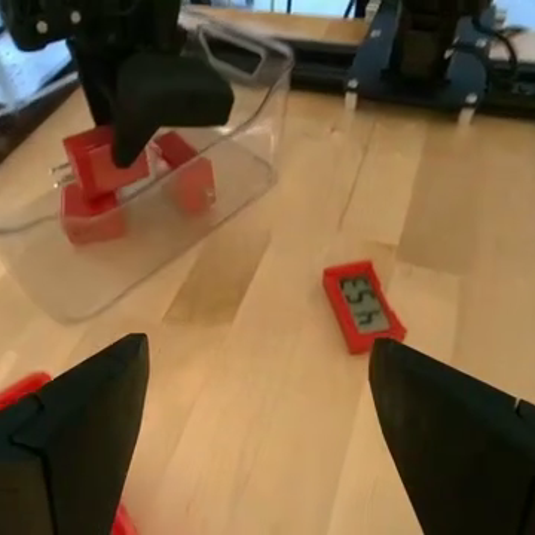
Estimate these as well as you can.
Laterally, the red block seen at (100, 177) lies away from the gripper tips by 9.6cm to the left.
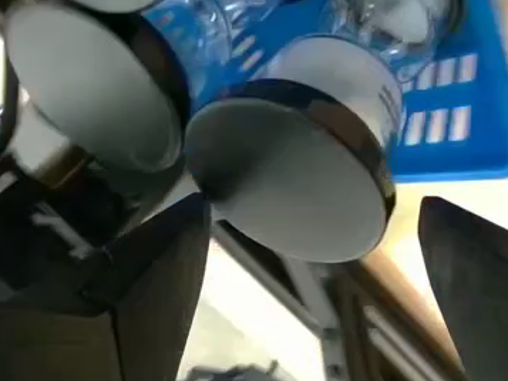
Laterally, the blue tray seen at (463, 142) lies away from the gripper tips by 4.4cm to the right.
